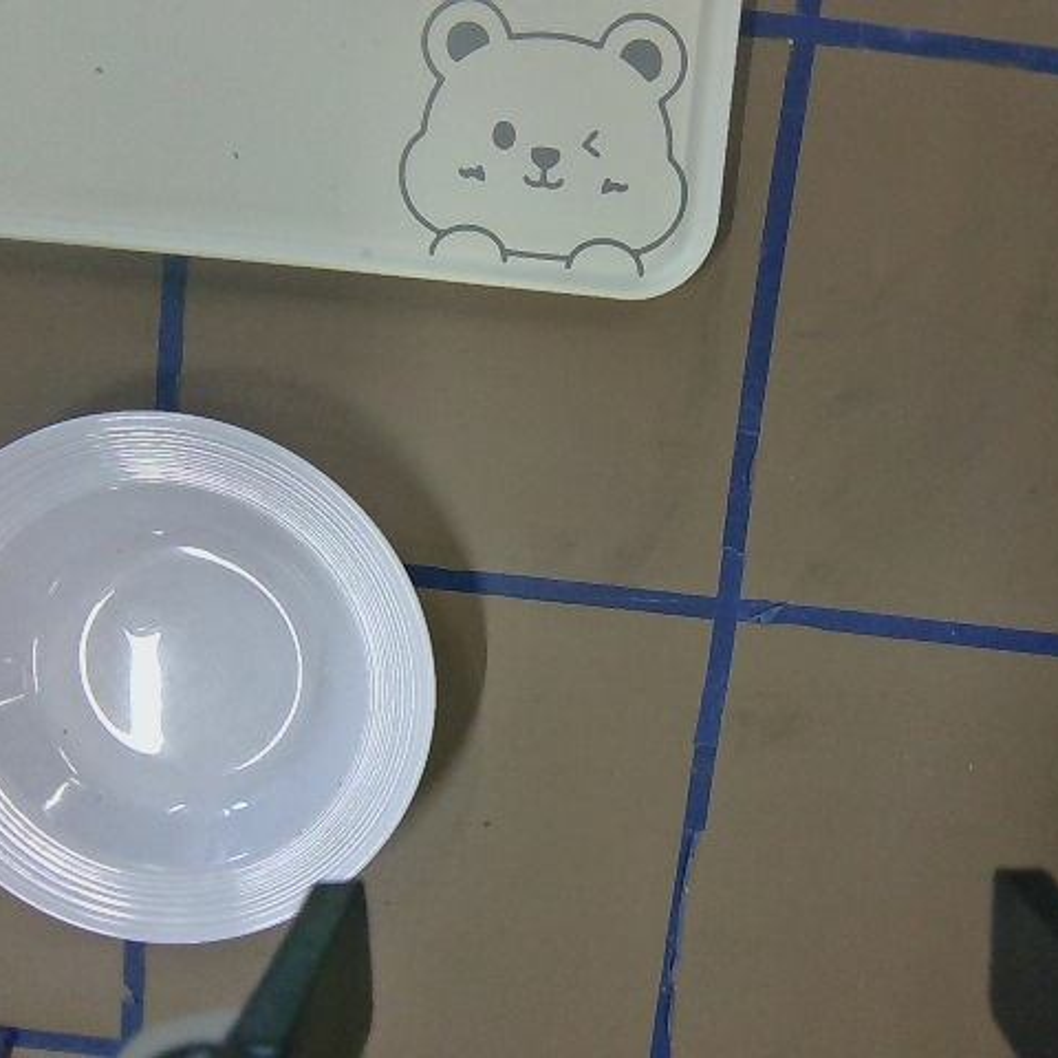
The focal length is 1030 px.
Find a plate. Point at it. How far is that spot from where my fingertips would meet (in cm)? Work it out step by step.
Where the fingertips would meet: pixel (672, 898), depth: about 16.0 cm
Plate: pixel (164, 684), depth: about 44.1 cm
Forward = object depth - fingertip depth = 44.1 - 16.0 = 28.1 cm
Right of the fingertips: about -19.8 cm
Down from the fingertips: about 0.9 cm
Total distance = sqrt(forward^2 + right^2 + down^2) = sqrt(28.1^2 + (-19.8)^2 + 0.9^2) = 34.4 cm
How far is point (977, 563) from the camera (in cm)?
44.1
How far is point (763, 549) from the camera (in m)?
0.44
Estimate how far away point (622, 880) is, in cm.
46.3
